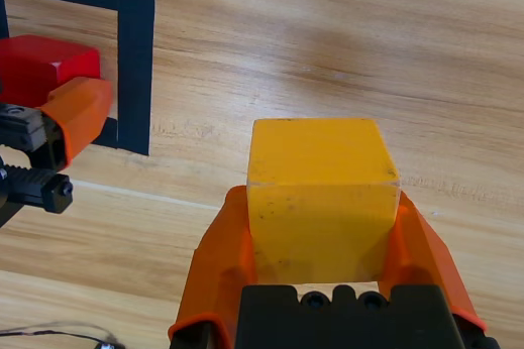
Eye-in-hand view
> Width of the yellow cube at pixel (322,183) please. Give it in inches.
That'd be about 1.7 inches.
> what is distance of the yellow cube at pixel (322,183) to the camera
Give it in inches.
Depth: 4.3 inches.
